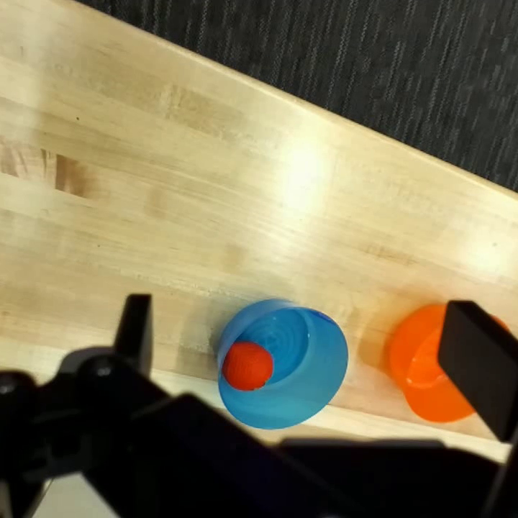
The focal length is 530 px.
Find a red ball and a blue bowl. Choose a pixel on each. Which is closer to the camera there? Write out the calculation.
Red ball: pixel (247, 360), depth ≈ 44.9 cm
Blue bowl: pixel (292, 329), depth ≈ 49.5 cm
Compare the depths: 44.9 < 49.5
Closer to the camera: red ball
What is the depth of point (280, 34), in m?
1.424
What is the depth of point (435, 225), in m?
0.505
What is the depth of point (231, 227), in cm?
45.1
